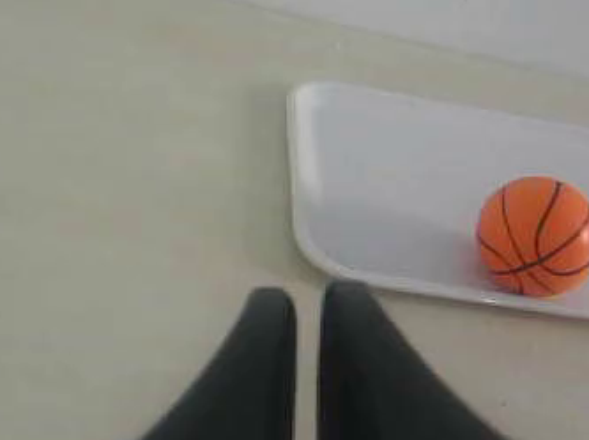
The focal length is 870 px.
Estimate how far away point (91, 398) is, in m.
0.330
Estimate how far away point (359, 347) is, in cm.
9.5
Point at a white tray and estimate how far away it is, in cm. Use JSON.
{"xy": [391, 168], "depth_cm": 51.6}
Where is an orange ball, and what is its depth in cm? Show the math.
Location: (540, 234)
Edge pixels: (539, 177), (539, 297)
Span in pixels = 297 - 177 = 120 px
Physical span ≈ 5.9 cm
Depth = focal length × physical span / span in pixels = 870 × 5.9 / 120 = 42.8 cm
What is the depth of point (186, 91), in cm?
54.3
